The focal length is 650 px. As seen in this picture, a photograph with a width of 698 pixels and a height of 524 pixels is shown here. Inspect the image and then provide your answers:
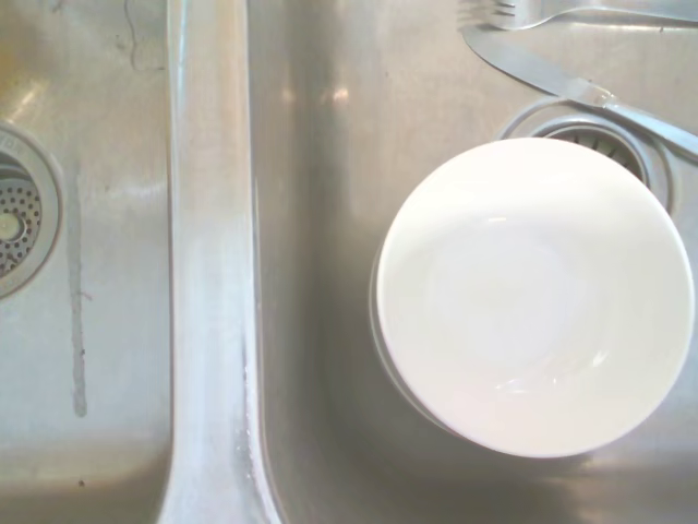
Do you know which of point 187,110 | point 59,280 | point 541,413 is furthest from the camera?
point 59,280

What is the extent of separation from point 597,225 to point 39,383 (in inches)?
12.68

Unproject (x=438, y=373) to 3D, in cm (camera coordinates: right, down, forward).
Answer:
(3.8, 5.1, 30.6)

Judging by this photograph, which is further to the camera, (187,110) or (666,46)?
(666,46)

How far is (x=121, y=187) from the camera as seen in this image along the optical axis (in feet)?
1.299

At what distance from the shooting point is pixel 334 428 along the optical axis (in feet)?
1.246

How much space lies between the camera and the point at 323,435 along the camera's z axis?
0.362 metres

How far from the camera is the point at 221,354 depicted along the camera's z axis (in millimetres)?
216

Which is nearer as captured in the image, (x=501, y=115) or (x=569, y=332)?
(x=569, y=332)

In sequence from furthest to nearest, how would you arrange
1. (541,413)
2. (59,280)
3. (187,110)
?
1. (59,280)
2. (541,413)
3. (187,110)

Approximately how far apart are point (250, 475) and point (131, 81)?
279mm

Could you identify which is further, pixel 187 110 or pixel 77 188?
pixel 77 188

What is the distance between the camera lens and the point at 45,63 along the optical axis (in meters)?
0.400

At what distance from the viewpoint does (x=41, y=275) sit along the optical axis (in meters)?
0.392

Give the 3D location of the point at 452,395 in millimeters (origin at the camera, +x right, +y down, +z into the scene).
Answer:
(44, 60, 304)

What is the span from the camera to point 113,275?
0.392 meters

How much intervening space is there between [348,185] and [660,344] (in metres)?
0.192

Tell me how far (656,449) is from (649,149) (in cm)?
17.9

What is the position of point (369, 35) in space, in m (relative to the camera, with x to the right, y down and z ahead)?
(0.007, -0.141, 0.402)

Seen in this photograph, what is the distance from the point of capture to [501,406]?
0.305m

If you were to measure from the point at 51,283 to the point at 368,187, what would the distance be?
19.7cm

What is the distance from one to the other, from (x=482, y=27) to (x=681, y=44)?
0.401 feet

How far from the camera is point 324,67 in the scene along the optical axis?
1.311ft
